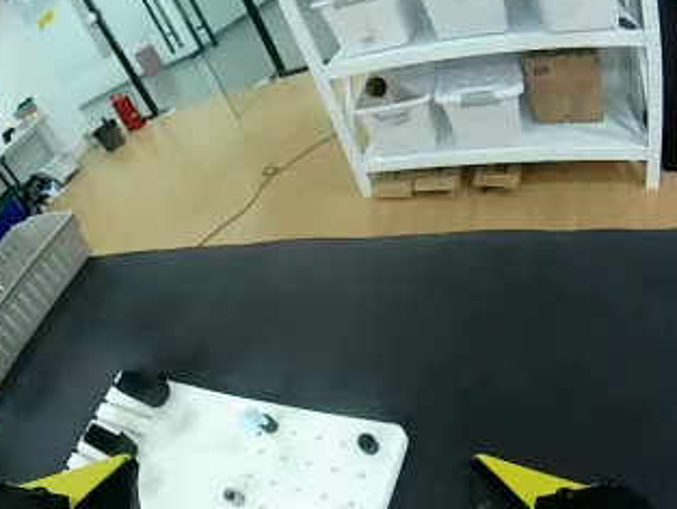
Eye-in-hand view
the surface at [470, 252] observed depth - 38.4 cm
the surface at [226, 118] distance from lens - 328.3 cm
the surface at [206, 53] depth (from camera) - 315.9 cm
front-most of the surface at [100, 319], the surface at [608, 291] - the surface at [608, 291]
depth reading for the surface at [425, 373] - 31.2 cm
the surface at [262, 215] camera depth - 206.7 cm
